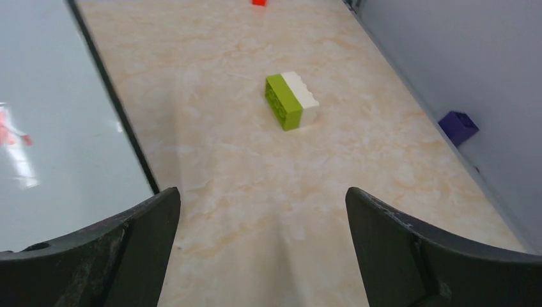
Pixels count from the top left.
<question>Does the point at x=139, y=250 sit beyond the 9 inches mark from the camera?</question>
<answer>no</answer>
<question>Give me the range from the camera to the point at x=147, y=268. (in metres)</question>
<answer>around 0.105 metres</answer>
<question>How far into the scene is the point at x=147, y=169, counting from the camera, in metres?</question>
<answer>around 0.215 metres</answer>
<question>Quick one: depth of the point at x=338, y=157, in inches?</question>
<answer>around 12.2 inches</answer>
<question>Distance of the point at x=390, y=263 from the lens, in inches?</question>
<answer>around 3.7 inches</answer>
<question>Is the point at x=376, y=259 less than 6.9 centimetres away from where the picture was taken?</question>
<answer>no</answer>
